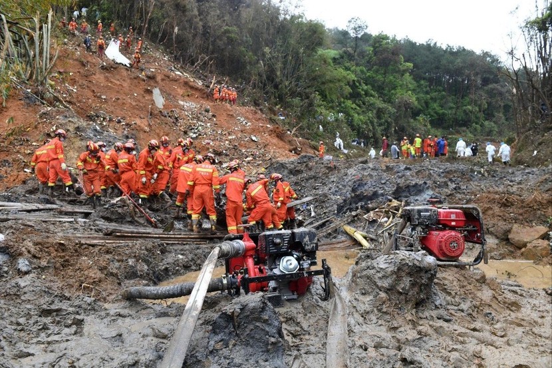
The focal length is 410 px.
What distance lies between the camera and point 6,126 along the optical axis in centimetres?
1363

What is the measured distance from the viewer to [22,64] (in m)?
12.2

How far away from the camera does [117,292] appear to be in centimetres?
534

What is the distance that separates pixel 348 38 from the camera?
55688 mm

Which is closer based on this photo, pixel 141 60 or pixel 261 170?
pixel 261 170

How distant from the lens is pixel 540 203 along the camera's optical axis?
10.7m

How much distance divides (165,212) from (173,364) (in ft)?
24.9

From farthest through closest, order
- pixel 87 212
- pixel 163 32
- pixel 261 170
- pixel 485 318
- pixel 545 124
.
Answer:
pixel 163 32
pixel 545 124
pixel 261 170
pixel 87 212
pixel 485 318

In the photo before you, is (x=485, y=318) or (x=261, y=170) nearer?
(x=485, y=318)

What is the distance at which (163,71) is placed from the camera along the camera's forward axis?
79.2 feet

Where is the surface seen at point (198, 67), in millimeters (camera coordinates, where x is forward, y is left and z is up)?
(28469, 5412, 8130)

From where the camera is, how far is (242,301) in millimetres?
3525

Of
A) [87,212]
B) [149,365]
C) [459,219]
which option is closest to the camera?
[149,365]

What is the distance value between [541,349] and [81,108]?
1783cm

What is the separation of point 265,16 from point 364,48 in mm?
20718

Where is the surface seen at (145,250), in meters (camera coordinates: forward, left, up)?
(7.06, 2.25, -1.15)

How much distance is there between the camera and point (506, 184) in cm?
1365

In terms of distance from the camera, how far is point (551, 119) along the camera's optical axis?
22.1 m

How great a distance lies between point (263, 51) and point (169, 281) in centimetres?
2764

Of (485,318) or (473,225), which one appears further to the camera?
(473,225)

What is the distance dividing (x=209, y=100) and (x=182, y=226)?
16.3 m

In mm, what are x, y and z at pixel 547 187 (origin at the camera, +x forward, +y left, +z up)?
(12445, -8276, -102)

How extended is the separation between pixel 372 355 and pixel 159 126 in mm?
17834
